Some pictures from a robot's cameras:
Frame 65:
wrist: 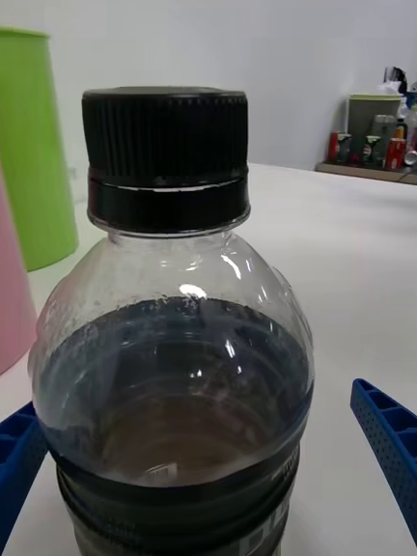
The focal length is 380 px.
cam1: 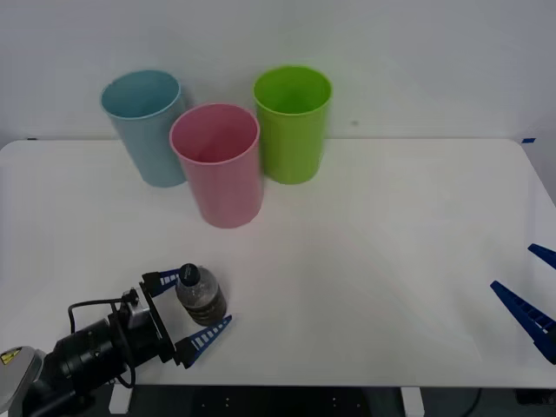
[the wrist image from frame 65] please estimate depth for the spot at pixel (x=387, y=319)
32.5 centimeters
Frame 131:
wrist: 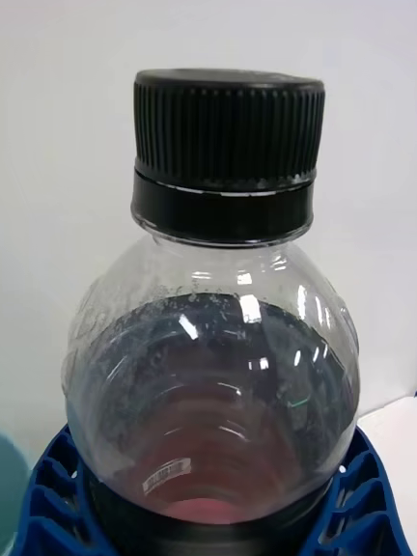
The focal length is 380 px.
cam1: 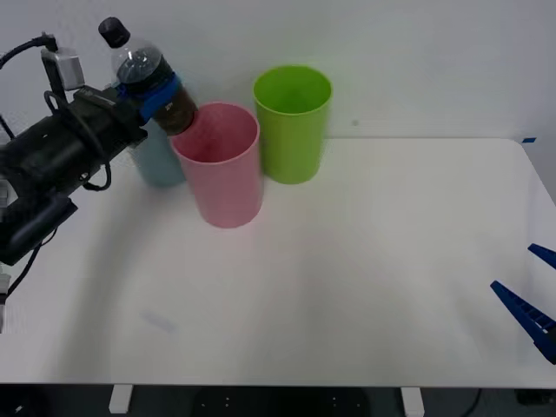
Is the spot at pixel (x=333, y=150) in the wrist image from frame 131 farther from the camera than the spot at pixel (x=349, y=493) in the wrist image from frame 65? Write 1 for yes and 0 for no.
1
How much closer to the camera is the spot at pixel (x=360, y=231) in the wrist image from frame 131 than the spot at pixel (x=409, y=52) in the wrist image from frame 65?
151.7 centimeters
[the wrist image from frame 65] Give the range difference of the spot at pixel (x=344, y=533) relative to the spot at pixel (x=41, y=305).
-18.2 centimeters
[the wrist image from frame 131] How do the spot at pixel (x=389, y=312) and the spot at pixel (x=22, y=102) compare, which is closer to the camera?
the spot at pixel (x=22, y=102)
